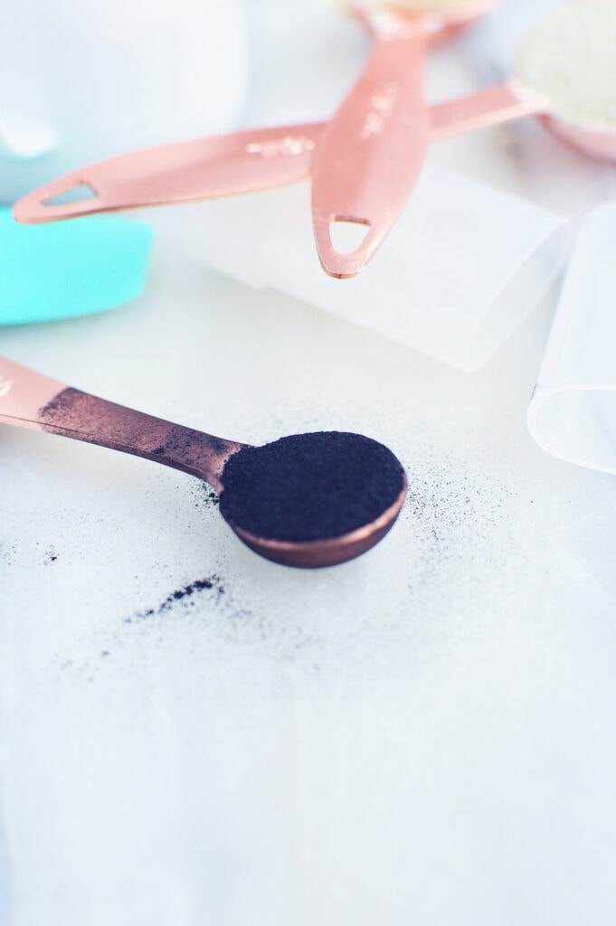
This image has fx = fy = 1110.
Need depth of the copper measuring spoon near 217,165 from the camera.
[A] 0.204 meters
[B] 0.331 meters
[A]
